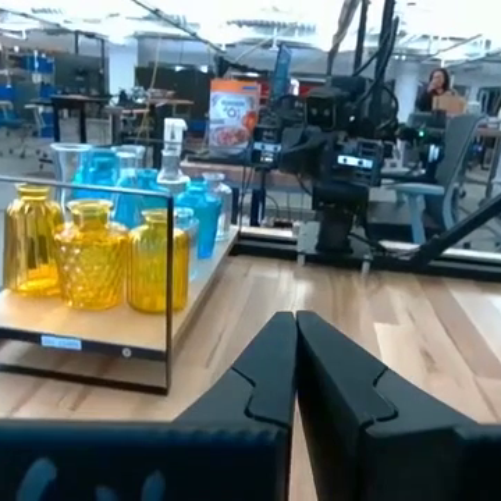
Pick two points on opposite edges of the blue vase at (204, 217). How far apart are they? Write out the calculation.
True size ≈ 8.8 cm
Edge pixels: (191, 183), (215, 244)
Apparent size = √((215 - 191)² + (244 - 183)²) = 66 px
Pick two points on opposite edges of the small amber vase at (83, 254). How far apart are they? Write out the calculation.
True size ≈ 6.5 cm
Edge pixels: (57, 254), (127, 254)
Apparent size = 127 - 57 = 70 px
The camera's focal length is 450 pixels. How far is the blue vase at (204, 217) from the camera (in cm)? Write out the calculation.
Depth = focal length × true size / apparent size = 450 × 8.8 / 66 = 60.0 cm
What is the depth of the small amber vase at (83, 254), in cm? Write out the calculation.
Depth = focal length × true size / apparent size = 450 × 6.5 / 70 = 41.8 cm
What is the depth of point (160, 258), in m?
0.43
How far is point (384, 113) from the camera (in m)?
0.67
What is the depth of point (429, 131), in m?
1.74
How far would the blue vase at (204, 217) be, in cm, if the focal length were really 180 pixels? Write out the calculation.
Depth = focal length × true size / apparent size = 180 × 8.8 / 66 = 24.0 cm
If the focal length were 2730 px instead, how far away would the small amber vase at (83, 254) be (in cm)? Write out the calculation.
Depth = focal length × true size / apparent size = 2730 × 6.5 / 70 = 253.5 cm
